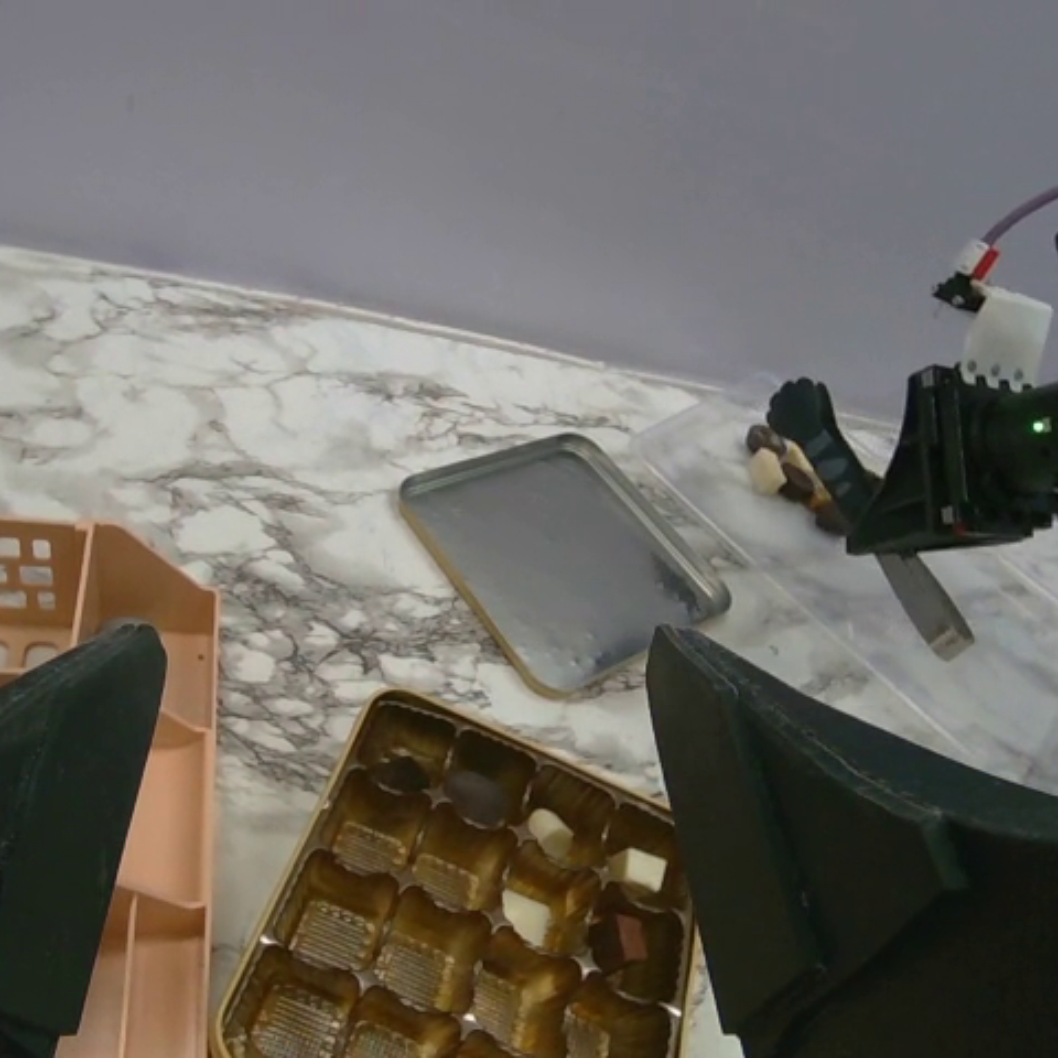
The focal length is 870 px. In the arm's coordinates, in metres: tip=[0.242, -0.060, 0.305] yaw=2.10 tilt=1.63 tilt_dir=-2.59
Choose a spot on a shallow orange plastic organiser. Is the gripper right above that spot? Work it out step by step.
Shallow orange plastic organiser: pixel (5, 594)
Spot straight below the gripper: (240, 1034)
Error right in the image ≈ -0.147 m
Error up in the image ≈ 0.188 m
Image right, in the arm's axes = (cos(yaw), sin(yaw)) = (cos(2.10), sin(2.10)) = (-0.505, 0.863)
Image up, in the arm's axes = (-sin(yaw), cos(yaw)) = (-0.863, -0.505)
Move = error right · image right + error up · image up = -0.147 · (-0.505, 0.863) + 0.188 · (-0.863, -0.505) = (-0.088, -0.222) m
Target = tip + move = (0.242, -0.060) + (-0.088, -0.222) = (0.154, -0.282) m
Length of the move = √((-0.088)² + (-0.222)²) = 0.239 m
Lined up (within 0.02 m)? 0.239 ≥ 0.02, so no
